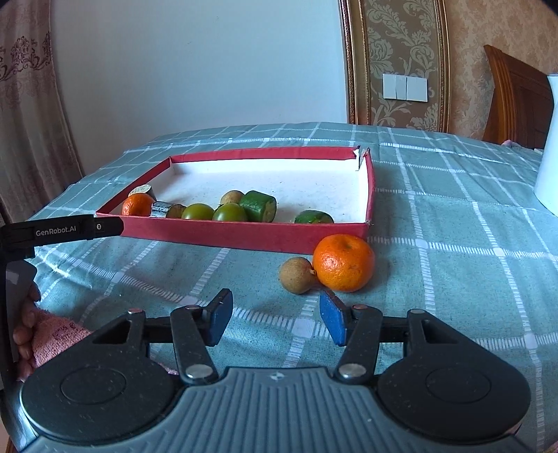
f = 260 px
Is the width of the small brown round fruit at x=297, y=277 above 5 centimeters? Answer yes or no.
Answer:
no
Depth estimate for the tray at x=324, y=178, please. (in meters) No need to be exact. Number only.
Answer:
0.33
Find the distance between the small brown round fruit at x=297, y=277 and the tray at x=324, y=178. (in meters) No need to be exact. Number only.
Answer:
0.19
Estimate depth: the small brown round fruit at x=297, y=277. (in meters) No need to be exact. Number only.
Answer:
0.17
